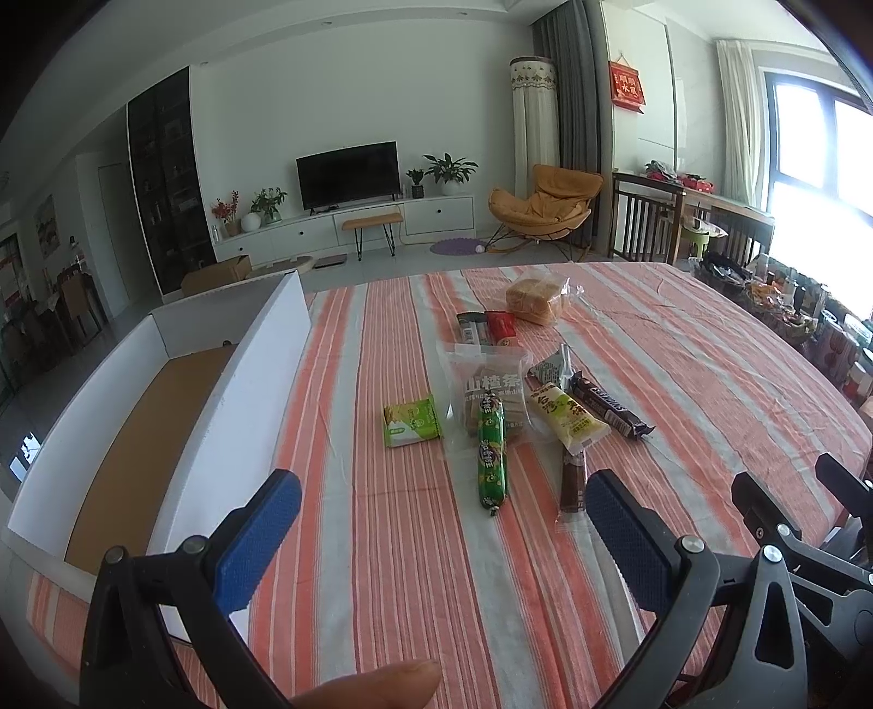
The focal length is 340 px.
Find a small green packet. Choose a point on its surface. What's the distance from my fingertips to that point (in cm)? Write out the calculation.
Where the fingertips would meet: pixel (441, 463), depth ≈ 13.1 cm
Small green packet: pixel (412, 421), depth ≈ 31.9 cm
Forward = object depth - fingertip depth = 31.9 - 13.1 = 18.8 cm
Right of the fingertips ≈ -2.8 cm
Down from the fingertips ≈ 1.0 cm
Distance = √(forward² + right² + down²) = √(18.8² + (-2.8)² + 1.0²) = 19.0 cm
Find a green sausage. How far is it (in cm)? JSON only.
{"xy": [491, 453], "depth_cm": 25.7}
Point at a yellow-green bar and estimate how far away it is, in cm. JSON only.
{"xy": [568, 418], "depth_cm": 27.5}
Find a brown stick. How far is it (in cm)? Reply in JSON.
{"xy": [573, 483], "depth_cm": 24.1}
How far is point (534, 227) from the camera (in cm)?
193.3
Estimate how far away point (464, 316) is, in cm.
46.9
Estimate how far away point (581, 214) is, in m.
1.827
